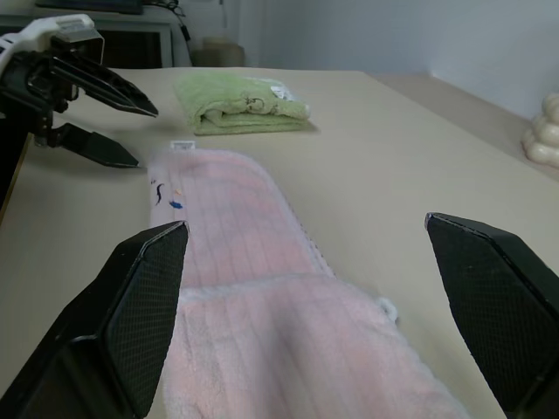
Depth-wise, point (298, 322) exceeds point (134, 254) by 12 centimeters.
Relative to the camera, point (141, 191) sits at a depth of 31 centimeters.
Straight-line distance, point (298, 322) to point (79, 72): 24 centimeters.
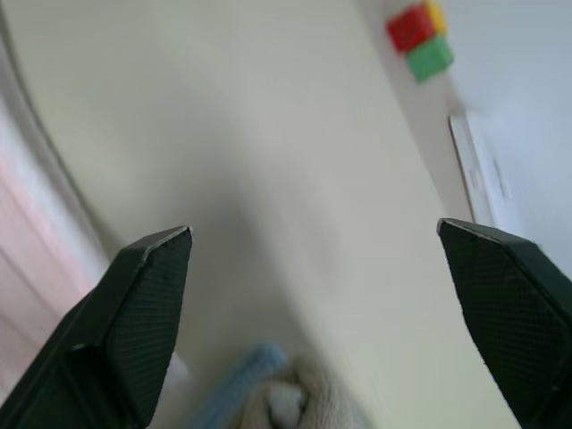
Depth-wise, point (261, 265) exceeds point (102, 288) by 15 centimeters.
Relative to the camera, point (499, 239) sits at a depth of 8 centimeters.
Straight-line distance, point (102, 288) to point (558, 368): 8 centimeters.
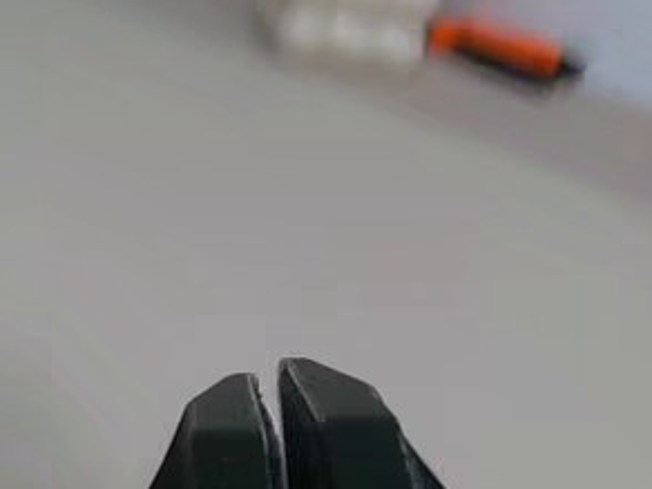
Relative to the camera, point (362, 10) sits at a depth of 51 centimeters.
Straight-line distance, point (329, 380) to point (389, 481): 2 centimeters.
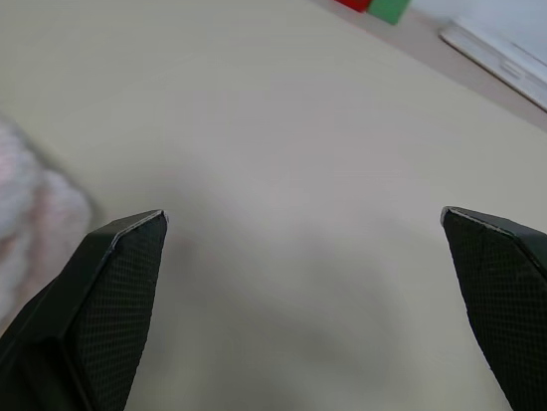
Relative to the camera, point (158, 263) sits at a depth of 9 centimeters.
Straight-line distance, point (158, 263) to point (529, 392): 8 centimeters.
